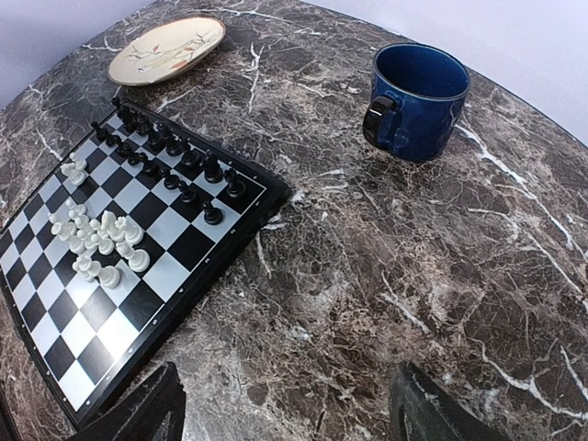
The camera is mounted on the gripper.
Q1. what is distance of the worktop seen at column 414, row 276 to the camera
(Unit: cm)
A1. About 23.6 centimeters

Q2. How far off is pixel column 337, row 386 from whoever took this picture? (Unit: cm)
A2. About 20.2 centimeters

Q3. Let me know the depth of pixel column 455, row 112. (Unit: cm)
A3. About 22.9 centimeters

